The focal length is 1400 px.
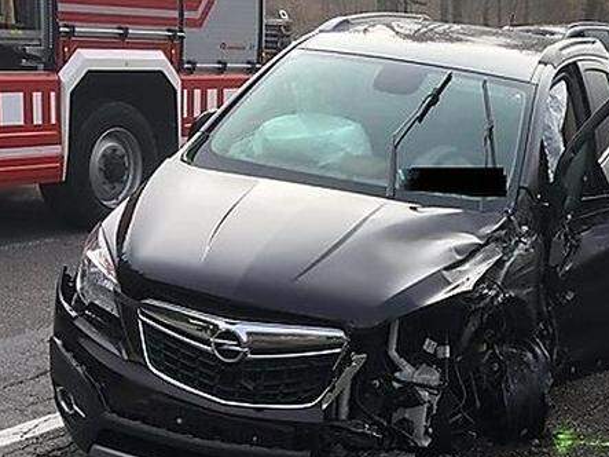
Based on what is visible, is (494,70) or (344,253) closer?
(344,253)

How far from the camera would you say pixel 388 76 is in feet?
20.7

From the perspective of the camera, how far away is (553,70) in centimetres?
630

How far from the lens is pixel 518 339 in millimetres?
5171

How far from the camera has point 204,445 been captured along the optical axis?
181 inches

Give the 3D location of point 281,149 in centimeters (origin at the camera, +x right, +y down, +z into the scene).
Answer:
(-10, -33, 595)

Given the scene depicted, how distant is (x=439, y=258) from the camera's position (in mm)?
4976

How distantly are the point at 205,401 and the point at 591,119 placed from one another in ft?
7.39

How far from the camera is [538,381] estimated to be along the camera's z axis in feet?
17.0

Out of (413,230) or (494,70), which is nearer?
(413,230)

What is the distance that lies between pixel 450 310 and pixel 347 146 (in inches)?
50.5

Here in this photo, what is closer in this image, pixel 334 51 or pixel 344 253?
pixel 344 253

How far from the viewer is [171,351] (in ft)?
15.4

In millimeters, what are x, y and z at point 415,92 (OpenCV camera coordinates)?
(491, -594, 6161)

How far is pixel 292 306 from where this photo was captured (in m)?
4.61

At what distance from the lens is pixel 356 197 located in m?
5.42

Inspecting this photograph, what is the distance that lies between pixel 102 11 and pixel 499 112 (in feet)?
17.6

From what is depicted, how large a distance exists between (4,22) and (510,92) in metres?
5.03

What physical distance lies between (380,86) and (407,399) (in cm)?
200

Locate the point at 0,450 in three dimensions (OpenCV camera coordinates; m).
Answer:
(-1.14, 0.83, 5.31)

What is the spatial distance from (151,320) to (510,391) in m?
1.35
